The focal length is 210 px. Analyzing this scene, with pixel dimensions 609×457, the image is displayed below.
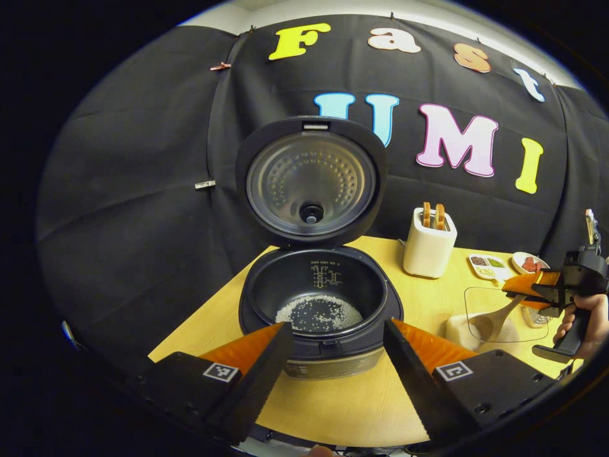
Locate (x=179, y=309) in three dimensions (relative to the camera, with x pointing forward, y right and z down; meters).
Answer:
(0.759, -0.613, 0.418)

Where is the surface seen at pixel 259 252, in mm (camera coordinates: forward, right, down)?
(1065, -246, 146)

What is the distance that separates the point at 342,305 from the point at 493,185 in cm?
81.5

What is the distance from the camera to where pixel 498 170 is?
0.515m

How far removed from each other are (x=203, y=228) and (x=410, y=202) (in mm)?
947

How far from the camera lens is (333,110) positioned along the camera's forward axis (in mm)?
687

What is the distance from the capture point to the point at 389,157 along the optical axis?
2.254 ft

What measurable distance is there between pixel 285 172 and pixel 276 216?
94mm

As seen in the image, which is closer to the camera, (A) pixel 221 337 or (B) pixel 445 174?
(A) pixel 221 337

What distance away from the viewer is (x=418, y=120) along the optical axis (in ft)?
1.923

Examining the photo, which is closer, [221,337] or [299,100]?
[221,337]

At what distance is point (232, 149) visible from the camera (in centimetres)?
87.7

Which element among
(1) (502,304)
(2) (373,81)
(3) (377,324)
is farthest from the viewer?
(2) (373,81)

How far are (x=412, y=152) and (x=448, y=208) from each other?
29.7 centimetres

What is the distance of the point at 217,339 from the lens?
343 mm

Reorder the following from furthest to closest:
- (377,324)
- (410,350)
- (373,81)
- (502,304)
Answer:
(373,81)
(502,304)
(377,324)
(410,350)

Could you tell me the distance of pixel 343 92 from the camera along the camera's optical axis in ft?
2.105

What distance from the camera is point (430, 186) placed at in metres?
0.667

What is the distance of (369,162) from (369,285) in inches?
8.97

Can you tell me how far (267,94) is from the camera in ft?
2.421

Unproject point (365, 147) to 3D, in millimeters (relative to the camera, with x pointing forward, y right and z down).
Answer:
(255, 81, -130)

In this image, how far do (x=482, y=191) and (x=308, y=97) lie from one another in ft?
2.822

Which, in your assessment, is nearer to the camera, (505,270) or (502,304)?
(502,304)
